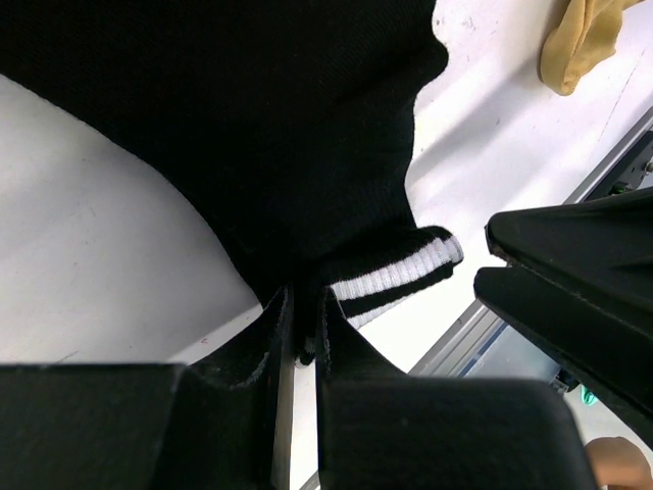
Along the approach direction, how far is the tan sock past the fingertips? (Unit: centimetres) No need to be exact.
11
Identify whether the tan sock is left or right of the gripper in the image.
right
